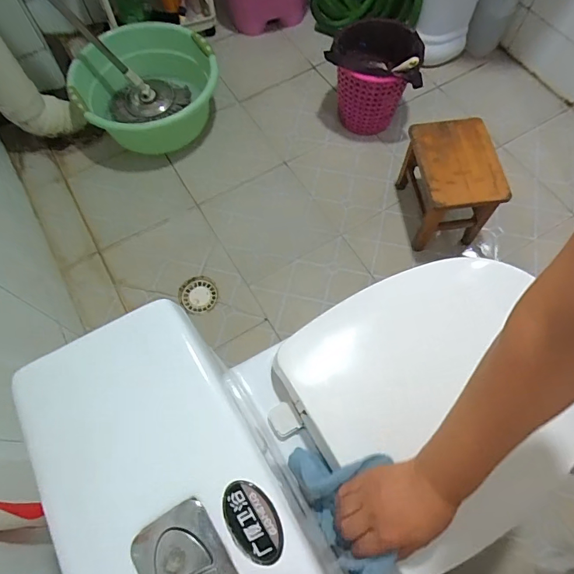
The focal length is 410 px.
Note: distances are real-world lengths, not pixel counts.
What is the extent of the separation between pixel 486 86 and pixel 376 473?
1356 mm

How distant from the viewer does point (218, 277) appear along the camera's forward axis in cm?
107.1

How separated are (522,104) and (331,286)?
0.903m

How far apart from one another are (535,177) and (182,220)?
101.7 cm

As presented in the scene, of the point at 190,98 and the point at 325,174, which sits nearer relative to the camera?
the point at 325,174

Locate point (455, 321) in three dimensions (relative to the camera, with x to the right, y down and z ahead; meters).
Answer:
(0.253, 0.052, 0.613)

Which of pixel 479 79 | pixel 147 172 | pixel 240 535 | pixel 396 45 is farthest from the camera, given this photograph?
pixel 479 79

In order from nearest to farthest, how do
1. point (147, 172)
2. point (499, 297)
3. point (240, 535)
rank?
point (240, 535)
point (499, 297)
point (147, 172)

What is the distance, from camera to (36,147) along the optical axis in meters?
1.204

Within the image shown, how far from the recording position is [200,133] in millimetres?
1188

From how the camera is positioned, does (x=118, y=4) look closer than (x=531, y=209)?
No

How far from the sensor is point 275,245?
3.590ft

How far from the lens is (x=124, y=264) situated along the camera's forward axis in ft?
3.465

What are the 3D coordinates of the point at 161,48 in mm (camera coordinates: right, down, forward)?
(-379, -718, 1229)

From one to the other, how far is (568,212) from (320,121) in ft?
2.414

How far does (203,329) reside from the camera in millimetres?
999

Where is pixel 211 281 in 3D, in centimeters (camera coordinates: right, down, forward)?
(-19.8, -1.5, 107.1)

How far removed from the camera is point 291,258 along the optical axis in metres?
1.081

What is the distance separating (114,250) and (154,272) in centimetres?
12.7

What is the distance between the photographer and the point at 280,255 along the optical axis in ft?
3.552

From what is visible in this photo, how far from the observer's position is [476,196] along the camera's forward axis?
0.907 meters

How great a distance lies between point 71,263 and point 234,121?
0.638m
